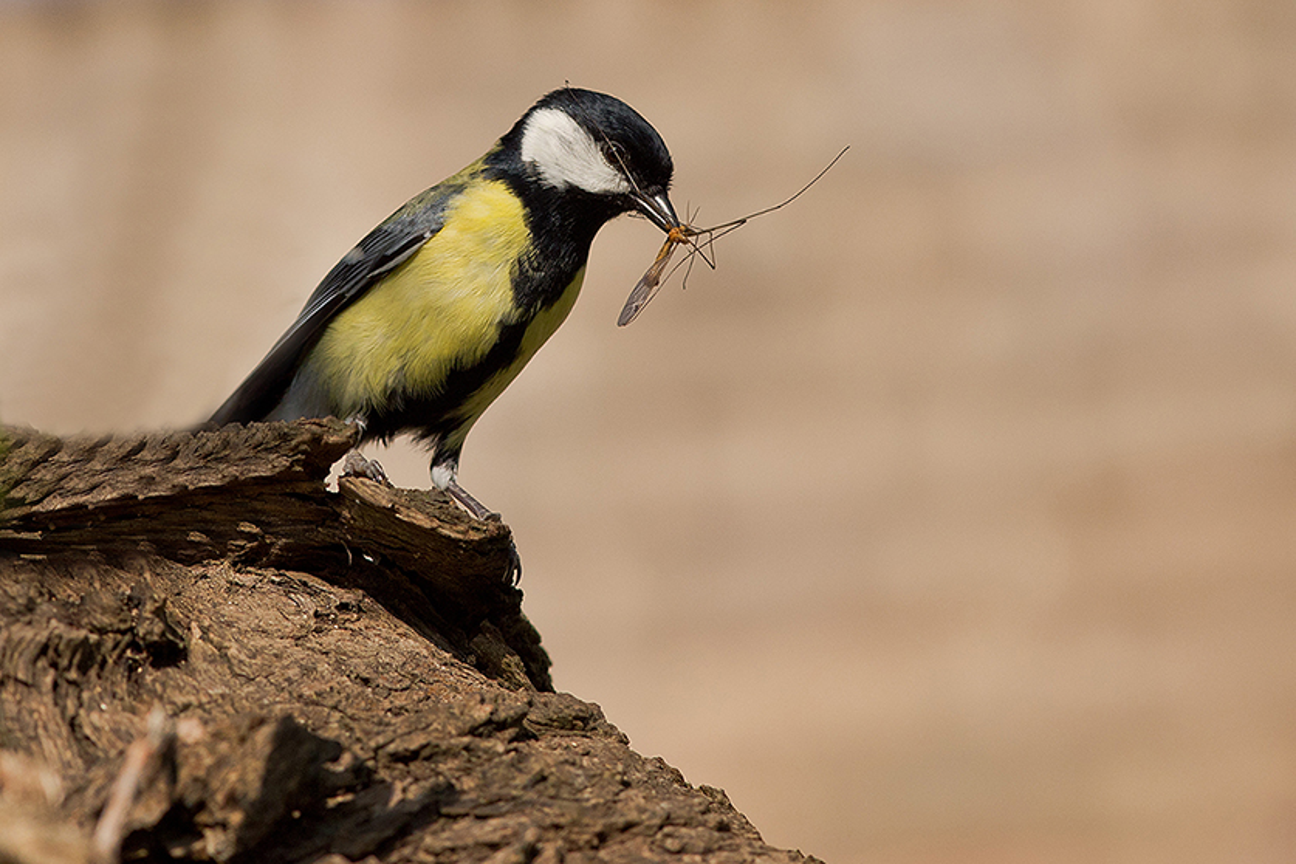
At its longest, the crane fly seen at column 694, row 250 measures roughly 2in.
